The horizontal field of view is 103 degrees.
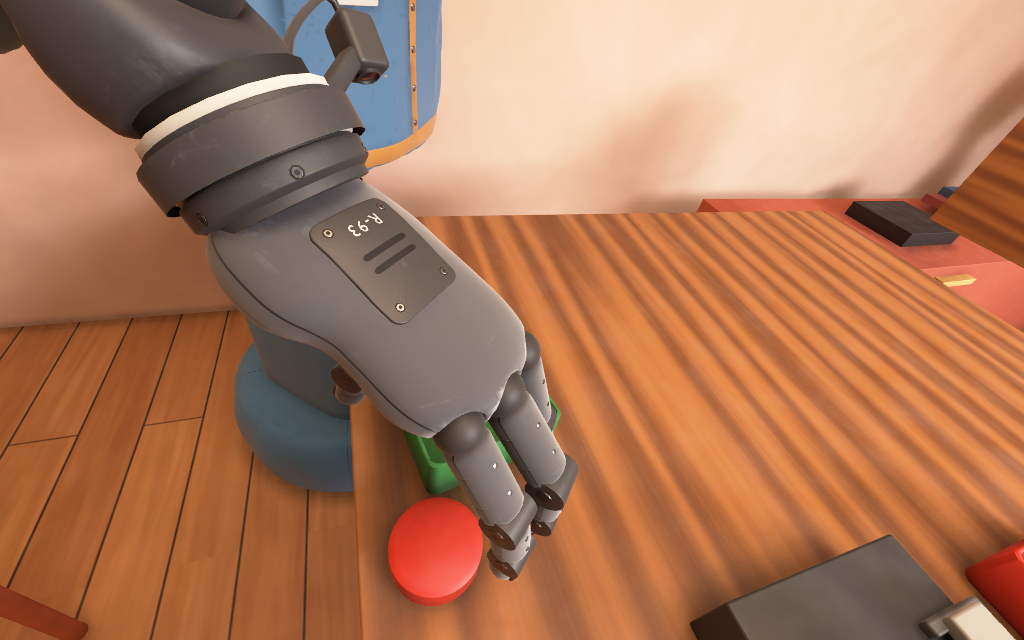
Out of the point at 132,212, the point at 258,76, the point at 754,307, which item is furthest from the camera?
the point at 132,212

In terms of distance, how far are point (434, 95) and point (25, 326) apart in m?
1.45

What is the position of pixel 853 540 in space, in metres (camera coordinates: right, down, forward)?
(0.275, 0.178, 0.333)

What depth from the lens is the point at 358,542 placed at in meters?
0.28

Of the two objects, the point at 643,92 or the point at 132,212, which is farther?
the point at 643,92

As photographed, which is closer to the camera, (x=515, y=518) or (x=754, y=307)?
(x=515, y=518)

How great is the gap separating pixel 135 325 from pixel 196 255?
1.031 ft

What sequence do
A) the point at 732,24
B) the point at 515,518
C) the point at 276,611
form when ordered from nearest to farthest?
the point at 515,518, the point at 276,611, the point at 732,24

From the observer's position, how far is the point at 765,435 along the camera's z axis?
398 millimetres

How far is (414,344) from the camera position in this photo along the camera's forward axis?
12.9 centimetres

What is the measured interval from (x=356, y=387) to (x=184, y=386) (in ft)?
4.14

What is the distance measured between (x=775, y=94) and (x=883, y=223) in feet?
1.89

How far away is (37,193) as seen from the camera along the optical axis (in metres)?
1.01

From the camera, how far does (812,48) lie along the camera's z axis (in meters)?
1.39

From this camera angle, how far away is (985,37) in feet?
5.19

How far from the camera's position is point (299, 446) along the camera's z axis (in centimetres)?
89.7

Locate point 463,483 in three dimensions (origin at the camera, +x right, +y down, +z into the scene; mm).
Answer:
(-17, 56, 142)

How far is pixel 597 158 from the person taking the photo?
142.4cm

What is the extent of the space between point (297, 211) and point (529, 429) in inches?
4.21

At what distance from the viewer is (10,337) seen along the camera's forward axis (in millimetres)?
1184

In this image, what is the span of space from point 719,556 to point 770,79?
5.476 ft

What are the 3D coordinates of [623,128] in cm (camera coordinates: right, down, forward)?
(37.2, -63.8, 137.7)

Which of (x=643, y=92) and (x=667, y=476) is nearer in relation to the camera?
(x=667, y=476)
